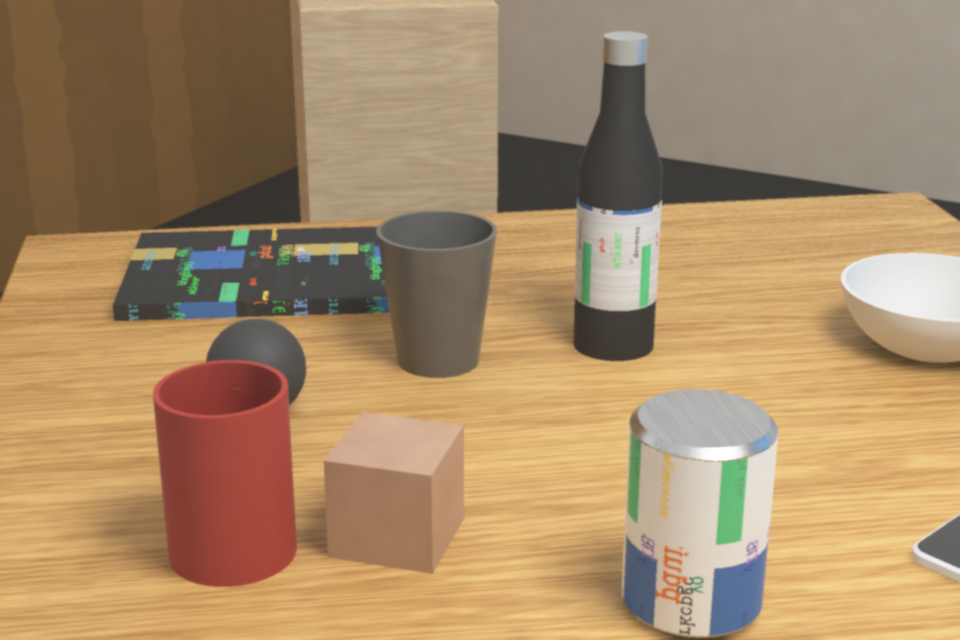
[request] How far back from the can at pixel (x=698, y=512) is the cup at pixel (x=437, y=288) along the optical axis? Tell me briefly.
[reply] Roughly 285 mm farther from the camera.
[request] the mug at pixel (x=226, y=472) or the bottle at pixel (x=618, y=213) nearer to camera
Answer in a sentence.
[reply] I'd say the mug.
[request] How far is pixel (x=395, y=305) from me, looking through this camera? Answer in a sentence.
[reply] Pixel (x=395, y=305) sits about 1018 mm away.
[request] Which is the more faraway one, pixel (x=688, y=529) or pixel (x=629, y=3)? Answer in a sentence.
[reply] Pixel (x=629, y=3) lies farther out.
[request] So how far is the can at pixel (x=698, y=512) from the bottle at pixel (x=618, y=213)? Tell me briefly.
[reply] Best guess: 347 mm.
[request] Estimate how far from the lens pixel (x=246, y=10) is. Tell me briefly.
[reply] Roughly 4269 mm from the viewpoint.
